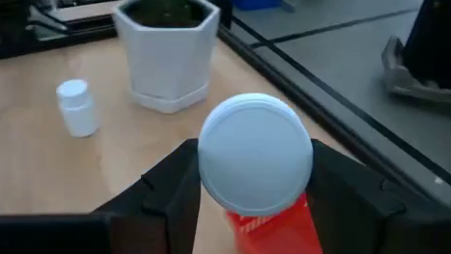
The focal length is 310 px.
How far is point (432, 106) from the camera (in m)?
1.859
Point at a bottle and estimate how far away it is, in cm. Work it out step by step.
Location: (75, 99)
Edges: (68, 81), (86, 135)
Apparent size = sqrt((86 - 68)**2 + (135 - 81)**2) = 57 px
Physical size ~ 7.5 cm
Distance from the camera = focal length * physical size / apparent size = 310 * 7.5 / 57 = 40.8 cm
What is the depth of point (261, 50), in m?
2.256
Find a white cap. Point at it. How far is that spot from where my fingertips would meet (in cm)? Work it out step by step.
Where the fingertips would meet: pixel (249, 151), depth ~ 10.9 cm
White cap: pixel (255, 146), depth ~ 9.7 cm
Ahead = object depth - fingertip depth = 9.7 - 10.9 = -1.2 cm
Right of the fingertips ~ 0.1 cm
Down from the fingertips ~ -0.4 cm
Total distance = sqrt(ahead**2 + right**2 + down**2) = sqrt((-1.2)**2 + 0.1**2 + (-0.4)**2) = 1.3 cm
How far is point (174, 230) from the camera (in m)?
0.066
